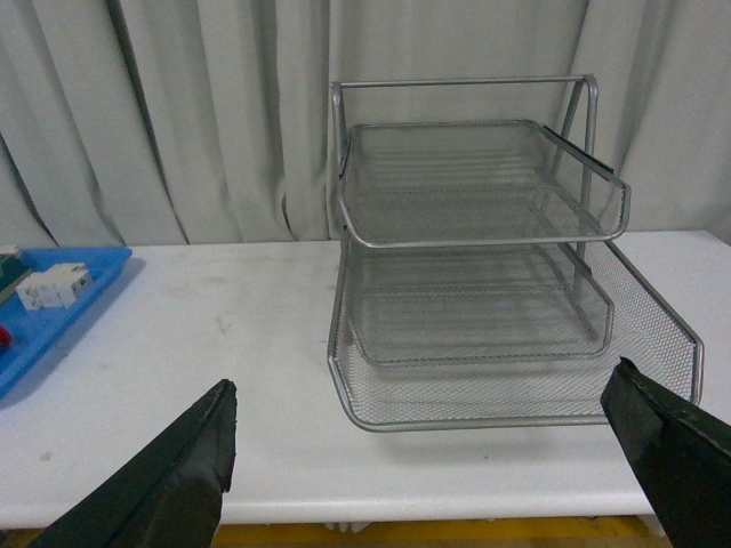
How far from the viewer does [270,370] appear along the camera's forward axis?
0.49 m

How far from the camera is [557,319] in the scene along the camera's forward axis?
548mm

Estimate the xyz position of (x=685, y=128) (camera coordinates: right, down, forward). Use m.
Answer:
(0.453, -0.214, 0.638)

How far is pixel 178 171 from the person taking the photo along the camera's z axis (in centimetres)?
67.5

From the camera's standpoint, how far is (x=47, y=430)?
432 millimetres

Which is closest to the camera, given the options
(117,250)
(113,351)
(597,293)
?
(597,293)

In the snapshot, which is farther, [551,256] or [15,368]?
[551,256]

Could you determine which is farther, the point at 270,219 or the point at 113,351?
the point at 270,219

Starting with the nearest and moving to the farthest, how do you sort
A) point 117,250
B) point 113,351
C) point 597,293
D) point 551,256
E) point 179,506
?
point 179,506 < point 597,293 < point 113,351 < point 551,256 < point 117,250

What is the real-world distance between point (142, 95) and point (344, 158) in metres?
0.33

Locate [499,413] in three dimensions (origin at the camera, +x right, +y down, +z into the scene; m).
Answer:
(0.092, 0.093, 0.312)

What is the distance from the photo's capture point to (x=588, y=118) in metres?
0.53

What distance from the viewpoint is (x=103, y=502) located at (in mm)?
64

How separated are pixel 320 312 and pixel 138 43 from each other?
0.43 metres

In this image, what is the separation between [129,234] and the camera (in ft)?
2.44

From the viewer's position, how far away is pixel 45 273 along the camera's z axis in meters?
0.63

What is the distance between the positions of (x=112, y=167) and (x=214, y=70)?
0.23 meters

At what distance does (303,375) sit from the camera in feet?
1.60

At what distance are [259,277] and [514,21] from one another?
490mm

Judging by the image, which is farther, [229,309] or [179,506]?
[229,309]

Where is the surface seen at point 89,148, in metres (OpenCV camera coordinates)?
(-0.412, -0.195, 0.672)

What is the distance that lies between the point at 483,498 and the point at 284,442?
6.99 inches

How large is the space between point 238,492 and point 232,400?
0.32 metres
